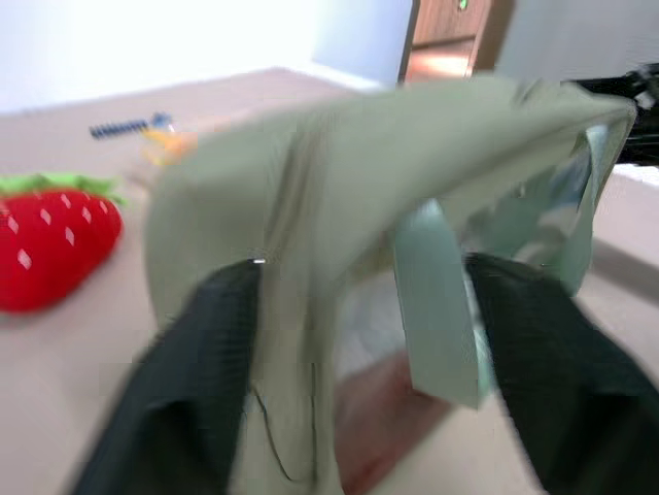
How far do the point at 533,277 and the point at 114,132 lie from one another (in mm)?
506

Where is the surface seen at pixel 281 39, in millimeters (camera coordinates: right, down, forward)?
(-96, -411, 803)

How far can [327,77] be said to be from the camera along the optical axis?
2.695 ft

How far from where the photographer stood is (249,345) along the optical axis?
3.20 inches

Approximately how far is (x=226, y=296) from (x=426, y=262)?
0.157 ft

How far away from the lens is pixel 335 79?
0.817 m

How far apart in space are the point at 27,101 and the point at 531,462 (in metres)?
0.638

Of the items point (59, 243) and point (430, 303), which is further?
point (59, 243)

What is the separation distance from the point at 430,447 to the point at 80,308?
227mm

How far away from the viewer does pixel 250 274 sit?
8.6cm

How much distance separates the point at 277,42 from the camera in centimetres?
79.6

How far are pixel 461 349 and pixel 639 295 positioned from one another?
13.12 inches

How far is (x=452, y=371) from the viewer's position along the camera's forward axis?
0.334 feet

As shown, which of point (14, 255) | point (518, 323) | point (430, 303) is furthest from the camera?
point (14, 255)

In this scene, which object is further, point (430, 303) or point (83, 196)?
point (83, 196)

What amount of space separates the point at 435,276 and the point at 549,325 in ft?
0.104

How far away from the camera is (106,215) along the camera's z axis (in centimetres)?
28.2

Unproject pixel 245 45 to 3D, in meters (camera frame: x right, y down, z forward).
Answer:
(-0.155, -0.370, 0.744)

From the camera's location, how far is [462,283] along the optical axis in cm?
9.7

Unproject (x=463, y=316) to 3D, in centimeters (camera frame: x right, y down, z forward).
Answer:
(3.2, 1.7, 9.9)

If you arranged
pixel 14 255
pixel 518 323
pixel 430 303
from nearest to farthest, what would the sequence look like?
pixel 518 323
pixel 430 303
pixel 14 255

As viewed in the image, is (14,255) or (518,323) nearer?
(518,323)

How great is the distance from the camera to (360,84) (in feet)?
2.690
